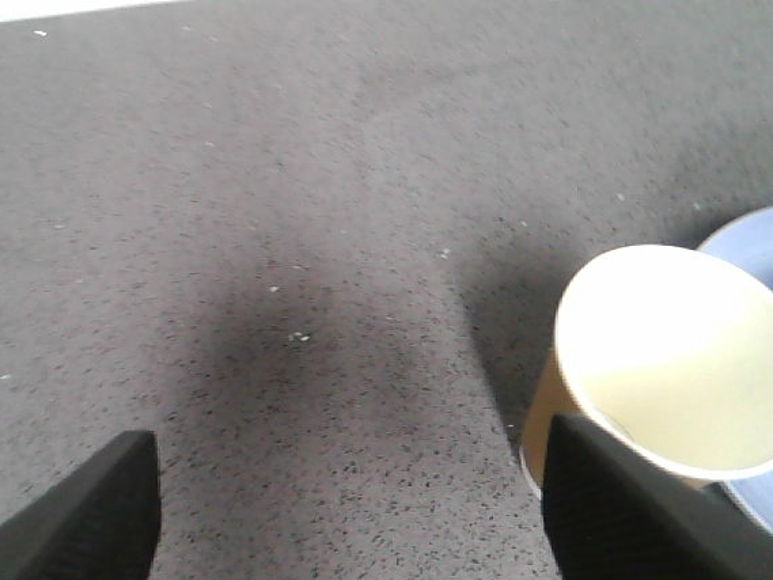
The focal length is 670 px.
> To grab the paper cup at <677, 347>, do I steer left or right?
Going by the photo, right.
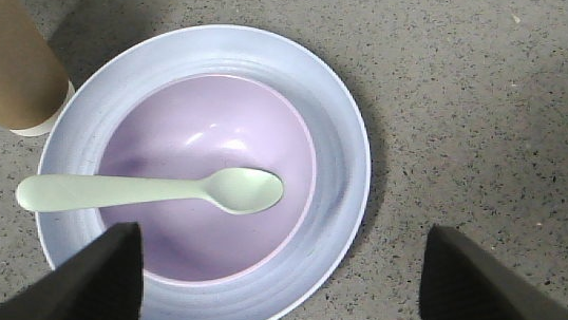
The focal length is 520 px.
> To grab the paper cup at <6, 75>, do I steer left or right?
Going by the photo, left.
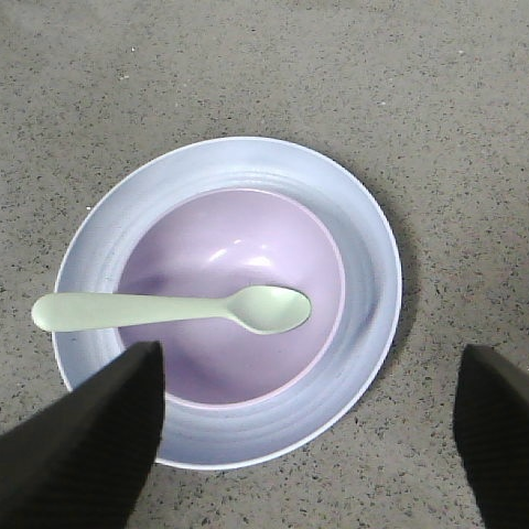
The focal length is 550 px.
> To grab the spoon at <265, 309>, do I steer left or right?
Going by the photo, left.
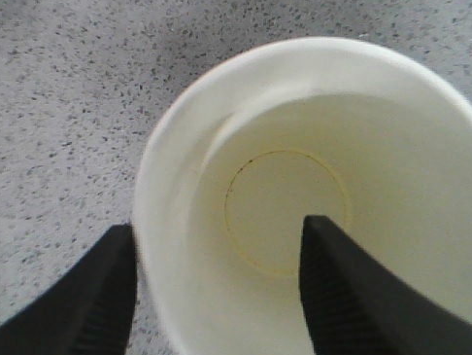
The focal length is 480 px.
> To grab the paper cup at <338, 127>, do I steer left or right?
Going by the photo, right.
